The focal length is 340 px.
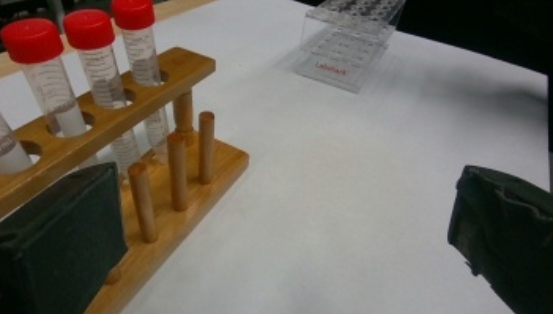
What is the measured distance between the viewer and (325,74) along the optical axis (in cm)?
40.5

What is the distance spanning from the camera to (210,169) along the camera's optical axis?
23.5cm

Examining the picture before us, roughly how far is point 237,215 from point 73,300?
0.593 feet

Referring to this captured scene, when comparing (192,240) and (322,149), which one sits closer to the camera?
(192,240)

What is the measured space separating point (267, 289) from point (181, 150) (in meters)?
0.10

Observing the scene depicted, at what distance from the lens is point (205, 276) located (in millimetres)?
206

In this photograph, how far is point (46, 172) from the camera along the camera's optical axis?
14.2 cm

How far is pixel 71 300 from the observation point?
0.06 meters

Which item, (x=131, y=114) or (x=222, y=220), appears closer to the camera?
(x=131, y=114)

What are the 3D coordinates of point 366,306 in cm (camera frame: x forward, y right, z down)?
(20.5, 5.3, 8.9)

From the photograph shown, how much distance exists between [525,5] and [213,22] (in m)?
0.38

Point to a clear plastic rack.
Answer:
[353,33]

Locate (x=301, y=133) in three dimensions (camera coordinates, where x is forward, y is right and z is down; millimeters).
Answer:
(330, 23, -22)

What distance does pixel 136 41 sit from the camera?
0.18m

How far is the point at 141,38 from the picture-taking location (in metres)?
0.18

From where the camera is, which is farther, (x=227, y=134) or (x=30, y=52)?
(x=227, y=134)

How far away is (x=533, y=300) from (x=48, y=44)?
0.574ft

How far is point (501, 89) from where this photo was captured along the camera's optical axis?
44.7 centimetres

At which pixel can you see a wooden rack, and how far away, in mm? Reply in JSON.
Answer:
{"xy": [180, 144], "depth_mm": 186}
